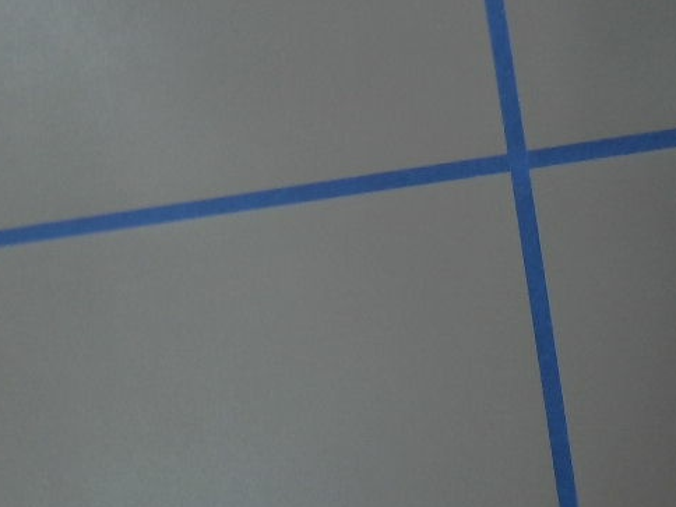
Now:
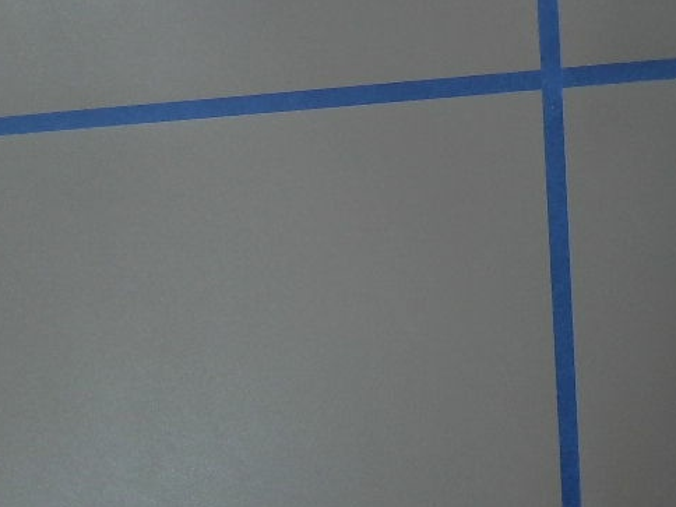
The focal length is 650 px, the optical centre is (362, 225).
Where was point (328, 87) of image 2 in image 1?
[312, 182]
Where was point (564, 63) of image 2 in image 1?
[529, 146]
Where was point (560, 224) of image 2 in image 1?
[539, 296]
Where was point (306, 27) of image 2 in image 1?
[288, 128]
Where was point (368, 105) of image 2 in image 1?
[349, 196]
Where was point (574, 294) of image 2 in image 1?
[559, 362]
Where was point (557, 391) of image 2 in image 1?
[552, 459]
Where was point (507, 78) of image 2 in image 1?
[477, 163]
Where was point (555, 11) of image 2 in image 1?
[516, 100]
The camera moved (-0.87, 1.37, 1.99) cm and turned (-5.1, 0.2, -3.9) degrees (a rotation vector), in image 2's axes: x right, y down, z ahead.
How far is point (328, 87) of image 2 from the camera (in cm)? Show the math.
Same point in image 1: (312, 182)
Lens distortion: small
Without the rotation = (312, 182) rotated by (5.1, -0.2, 3.9) degrees = (314, 120)
Shift in y = 120 - 87 = 33 px
Pixels from centre = 120 - 225 = -105 px
Depth = (focal length * move down - pixels from centre * move ahead) / shift = (650 * 1.37 - (-105) * 1.99) / 33 = (890.5 - (-208.95)) / 33 = 1099.45 / 33 = 33.3 cm
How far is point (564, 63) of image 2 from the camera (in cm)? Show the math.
Same point in image 1: (529, 146)
Lens distortion: small
Without the rotation = (529, 146) rotated by (5.1, -0.2, 3.9) degrees = (536, 98)
Shift in y = 98 - 63 = 35 px
Pixels from centre = 98 - 225 = -127 px
Depth = (focal length * move down - pixels from centre * move ahead) / shift = (650 * 1.37 - (-127) * 1.99) / 35 = (890.5 - (-252.73)) / 35 = 1143.23 / 35 = 32.7 cm
